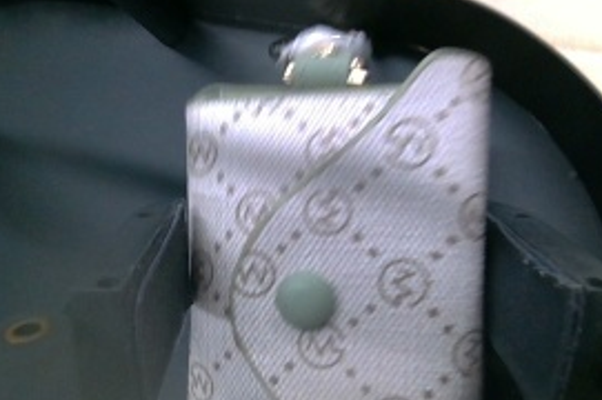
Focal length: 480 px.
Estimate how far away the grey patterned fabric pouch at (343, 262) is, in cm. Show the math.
True span ≈ 4.9 cm
Edge pixels: (194, 262), (483, 262)
Span in the image = 483 - 194 = 289 px
Depth = focal length × true span / span in the image = 480 × 4.9 / 289 = 8.1 cm
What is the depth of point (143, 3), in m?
0.141
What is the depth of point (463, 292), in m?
0.077
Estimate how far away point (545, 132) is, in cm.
11.6
